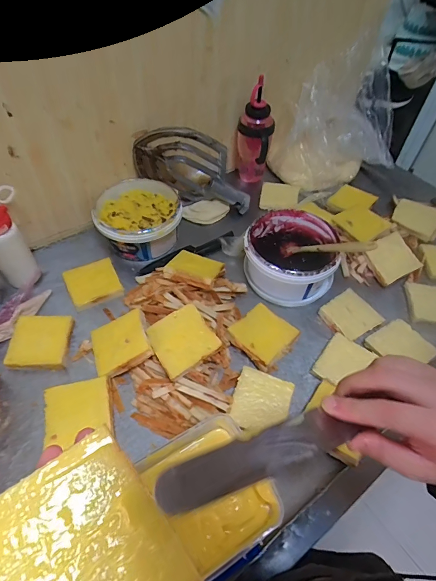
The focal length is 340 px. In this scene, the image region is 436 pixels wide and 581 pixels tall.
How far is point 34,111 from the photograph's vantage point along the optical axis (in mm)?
651

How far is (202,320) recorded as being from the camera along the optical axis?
66.5 cm

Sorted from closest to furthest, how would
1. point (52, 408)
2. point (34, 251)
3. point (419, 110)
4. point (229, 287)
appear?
point (52, 408) < point (229, 287) < point (34, 251) < point (419, 110)

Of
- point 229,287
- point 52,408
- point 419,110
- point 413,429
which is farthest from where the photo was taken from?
point 419,110

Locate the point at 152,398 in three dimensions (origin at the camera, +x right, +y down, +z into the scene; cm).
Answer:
(-12.0, 19.7, 62.7)

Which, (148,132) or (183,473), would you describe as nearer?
(183,473)

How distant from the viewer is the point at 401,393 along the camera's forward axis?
0.241m

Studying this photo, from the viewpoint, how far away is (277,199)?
0.988 metres

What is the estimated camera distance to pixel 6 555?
0.177 m

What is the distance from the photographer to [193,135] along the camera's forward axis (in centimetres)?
78.3

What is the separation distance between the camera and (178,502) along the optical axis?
0.623 ft

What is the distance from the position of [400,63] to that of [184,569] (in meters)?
2.201

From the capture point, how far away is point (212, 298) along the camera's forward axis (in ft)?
2.482

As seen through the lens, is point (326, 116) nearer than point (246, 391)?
No

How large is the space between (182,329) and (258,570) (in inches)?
15.27

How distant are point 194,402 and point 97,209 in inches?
19.71

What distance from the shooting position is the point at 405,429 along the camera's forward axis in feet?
0.750

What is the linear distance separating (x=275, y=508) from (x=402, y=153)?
197.7cm

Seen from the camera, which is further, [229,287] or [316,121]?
[316,121]

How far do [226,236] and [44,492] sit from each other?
74.0 centimetres

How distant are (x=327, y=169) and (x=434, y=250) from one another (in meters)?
0.360

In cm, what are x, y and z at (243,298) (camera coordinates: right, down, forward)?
(5.7, 1.7, 77.8)

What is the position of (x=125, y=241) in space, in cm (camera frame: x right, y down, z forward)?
(-20.6, -10.9, 76.7)
